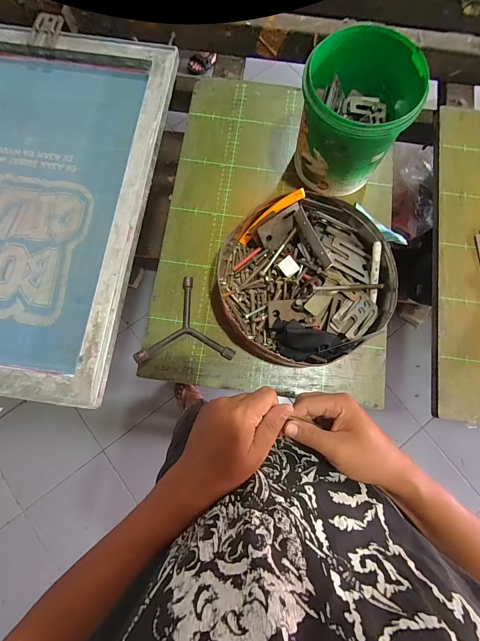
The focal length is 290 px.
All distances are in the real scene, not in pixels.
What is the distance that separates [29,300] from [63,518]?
119.8 cm

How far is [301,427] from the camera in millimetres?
294

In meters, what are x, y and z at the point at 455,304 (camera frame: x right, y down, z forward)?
(0.368, -0.027, 0.499)

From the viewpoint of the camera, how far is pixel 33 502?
1230 mm

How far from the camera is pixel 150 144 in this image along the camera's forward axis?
52.7 cm

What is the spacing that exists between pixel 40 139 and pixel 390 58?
60.5cm

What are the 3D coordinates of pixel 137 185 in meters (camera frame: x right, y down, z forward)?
(-0.174, -0.229, 0.503)

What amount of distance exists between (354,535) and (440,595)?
0.061 m

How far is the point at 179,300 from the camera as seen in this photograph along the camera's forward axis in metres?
0.502

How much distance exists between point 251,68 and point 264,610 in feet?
6.763

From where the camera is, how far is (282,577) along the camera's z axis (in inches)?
7.77

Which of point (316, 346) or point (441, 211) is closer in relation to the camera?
point (316, 346)

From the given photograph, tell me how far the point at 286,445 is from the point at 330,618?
0.519 feet

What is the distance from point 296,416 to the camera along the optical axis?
0.301 metres

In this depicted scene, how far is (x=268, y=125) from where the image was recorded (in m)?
0.567

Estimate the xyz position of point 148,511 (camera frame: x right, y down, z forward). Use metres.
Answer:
(-0.087, 0.183, 0.279)

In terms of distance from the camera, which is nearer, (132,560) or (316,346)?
(132,560)

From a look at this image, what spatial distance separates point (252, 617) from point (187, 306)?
38.7 cm

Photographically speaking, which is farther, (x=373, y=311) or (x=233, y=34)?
(x=233, y=34)

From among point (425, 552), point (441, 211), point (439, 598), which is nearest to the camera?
point (439, 598)

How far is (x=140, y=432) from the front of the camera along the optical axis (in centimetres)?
131.2

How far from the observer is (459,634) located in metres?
0.173

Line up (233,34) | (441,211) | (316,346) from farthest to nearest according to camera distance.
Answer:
(233,34) > (441,211) > (316,346)
